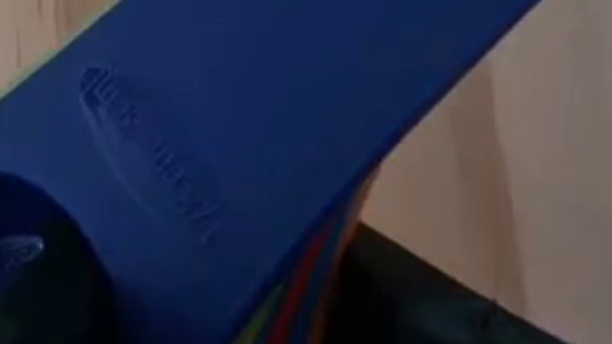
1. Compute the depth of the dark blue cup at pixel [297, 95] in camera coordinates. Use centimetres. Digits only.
8
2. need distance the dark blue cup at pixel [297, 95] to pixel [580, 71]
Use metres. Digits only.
0.18
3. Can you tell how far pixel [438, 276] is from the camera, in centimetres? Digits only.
9
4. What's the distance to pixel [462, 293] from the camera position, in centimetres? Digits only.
9
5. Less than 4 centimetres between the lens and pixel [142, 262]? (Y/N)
N.
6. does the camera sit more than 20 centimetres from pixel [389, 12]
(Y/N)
N.
